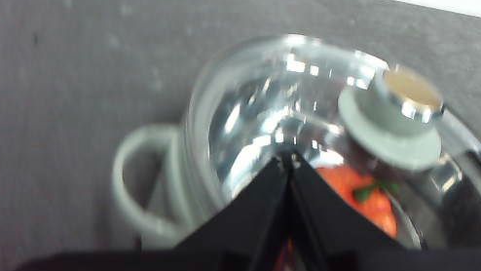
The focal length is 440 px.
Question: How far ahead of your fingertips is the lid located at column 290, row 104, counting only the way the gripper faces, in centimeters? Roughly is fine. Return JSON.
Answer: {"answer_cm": 22}

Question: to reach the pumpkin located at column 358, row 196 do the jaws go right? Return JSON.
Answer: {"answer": true}

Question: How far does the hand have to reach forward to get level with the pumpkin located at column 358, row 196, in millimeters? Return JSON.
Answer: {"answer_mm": 147}

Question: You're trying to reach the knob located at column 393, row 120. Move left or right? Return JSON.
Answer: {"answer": "right"}

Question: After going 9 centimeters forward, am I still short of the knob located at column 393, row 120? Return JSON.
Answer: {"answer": true}

